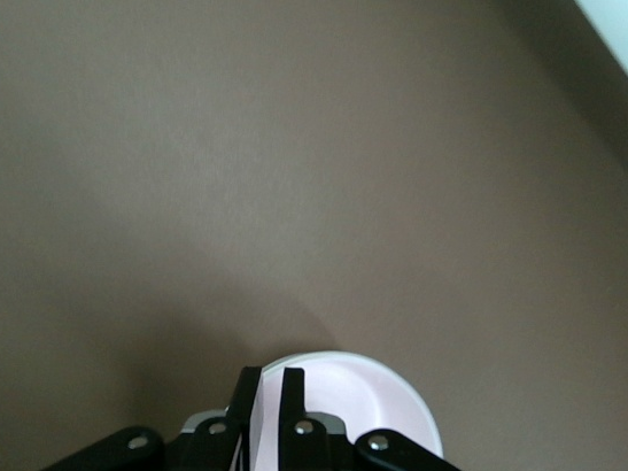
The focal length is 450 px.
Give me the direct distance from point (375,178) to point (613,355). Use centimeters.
20.6 cm.

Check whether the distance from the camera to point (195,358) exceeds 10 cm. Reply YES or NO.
YES.

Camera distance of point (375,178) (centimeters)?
27.3 cm.

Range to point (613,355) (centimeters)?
30.8 cm.

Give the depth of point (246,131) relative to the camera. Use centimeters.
25.6 cm.

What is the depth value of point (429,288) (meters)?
0.279 m.

